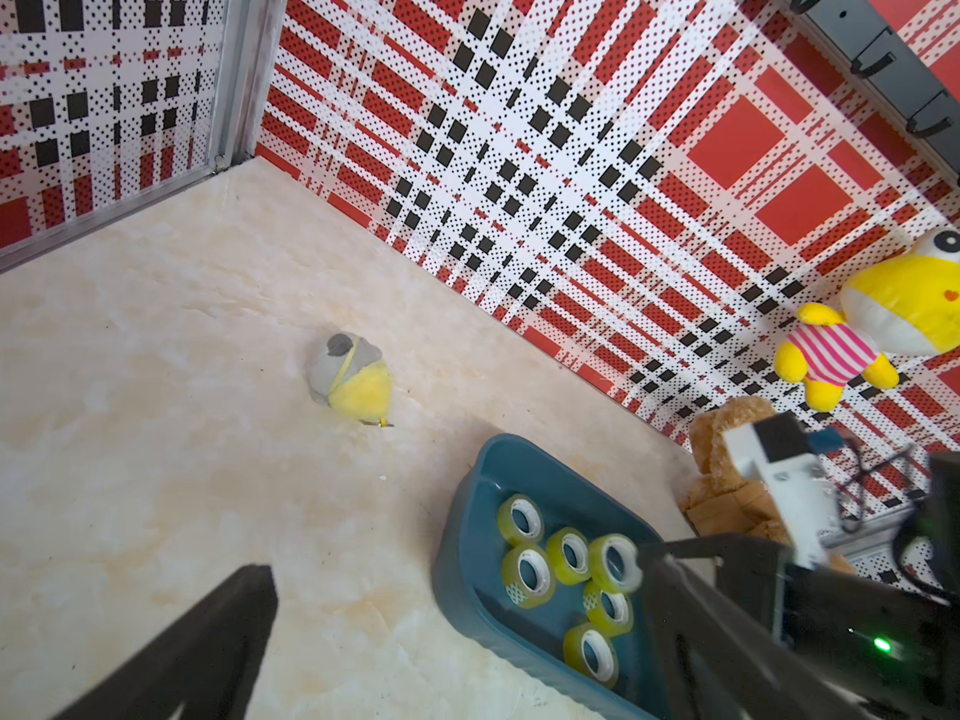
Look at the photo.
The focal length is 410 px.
[INFO] the yellowish tape roll at x=599, y=666 offset above or below gripper aim (wrist camera) (cm; count up as positive): -31
[INFO] forward reach from the jaw tips to the yellowish tape roll at x=599, y=666 (cm): 14
[INFO] TCP lateral offset to the yellowish tape roll at x=599, y=666 (cm; use signs: + is right): +13
